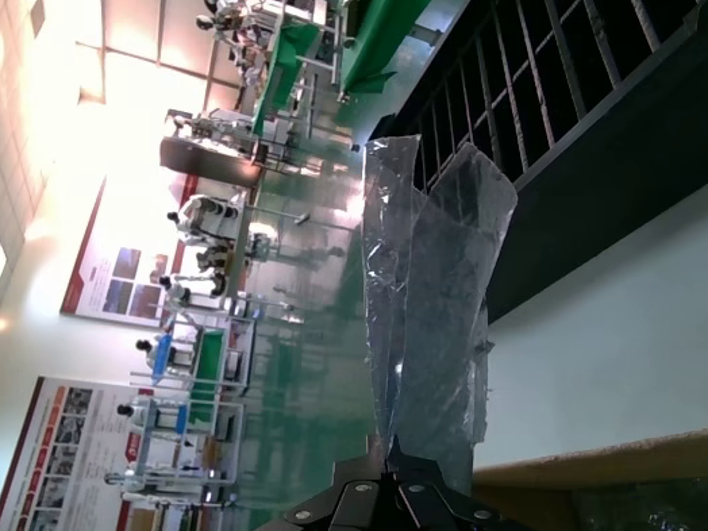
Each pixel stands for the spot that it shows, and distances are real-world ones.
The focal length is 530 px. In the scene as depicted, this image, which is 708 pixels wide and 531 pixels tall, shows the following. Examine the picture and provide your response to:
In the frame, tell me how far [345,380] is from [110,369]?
4985 millimetres

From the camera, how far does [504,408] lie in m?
0.661

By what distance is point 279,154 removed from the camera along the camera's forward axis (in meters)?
6.782

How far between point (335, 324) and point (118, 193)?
5.634 meters

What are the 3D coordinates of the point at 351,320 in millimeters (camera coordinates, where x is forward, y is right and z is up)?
(3828, -13, -397)

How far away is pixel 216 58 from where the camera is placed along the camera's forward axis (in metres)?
7.925

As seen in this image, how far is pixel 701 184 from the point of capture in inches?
18.06

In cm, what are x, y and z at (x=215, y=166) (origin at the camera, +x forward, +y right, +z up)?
(818.0, -213.1, 152.0)

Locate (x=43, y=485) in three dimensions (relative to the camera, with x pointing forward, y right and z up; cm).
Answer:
(666.3, -387.7, -275.4)

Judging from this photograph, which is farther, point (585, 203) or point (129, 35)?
point (129, 35)

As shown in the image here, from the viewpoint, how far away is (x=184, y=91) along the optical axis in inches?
330.57

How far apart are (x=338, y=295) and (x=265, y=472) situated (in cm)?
213.9

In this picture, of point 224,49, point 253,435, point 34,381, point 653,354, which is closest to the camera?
point 653,354

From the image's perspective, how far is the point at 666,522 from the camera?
0.407 metres

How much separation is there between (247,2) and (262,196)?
136.85 inches

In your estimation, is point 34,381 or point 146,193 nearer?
point 34,381

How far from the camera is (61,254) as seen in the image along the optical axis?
25.341 ft

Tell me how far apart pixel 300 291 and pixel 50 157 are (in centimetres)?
510.4

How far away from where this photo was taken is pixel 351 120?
4781 mm

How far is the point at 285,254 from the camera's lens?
6.231 meters

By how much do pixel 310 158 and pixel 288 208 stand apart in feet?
2.465

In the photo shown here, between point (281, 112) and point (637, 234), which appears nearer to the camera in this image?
point (637, 234)

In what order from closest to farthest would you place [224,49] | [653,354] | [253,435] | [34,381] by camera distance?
[653,354] < [253,435] < [34,381] < [224,49]
